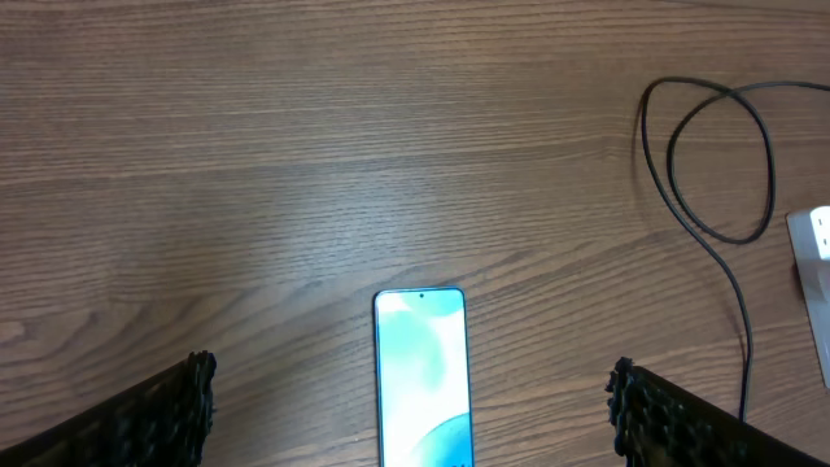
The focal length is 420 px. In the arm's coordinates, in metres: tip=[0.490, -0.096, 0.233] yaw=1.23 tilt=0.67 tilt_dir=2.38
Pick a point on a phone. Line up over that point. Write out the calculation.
Phone: at (424, 414)
Spot straight below the gripper: (316, 321)
Gap right in the picture ~ 0.085 m
Gap up in the picture ~ -0.072 m
Picture right, in the arm's axes = (cos(yaw), sin(yaw)) = (cos(1.23), sin(1.23)) = (0.334, 0.942)
Picture up, in the arm's axes = (-sin(yaw), cos(yaw)) = (-0.942, 0.334)
Move = gap right * picture right + gap up * picture up = 0.085 * (0.334, 0.942) + (-0.072) * (-0.942, 0.334) = (0.096, 0.056) m
New position = tip + move = (0.490, -0.096) + (0.096, 0.056) = (0.586, -0.040) m
Distance to move = sqrt(0.096**2 + 0.056**2) = 0.111 m
Lined up before moving (within 0.02 m)? 0.111 >= 0.02, so no
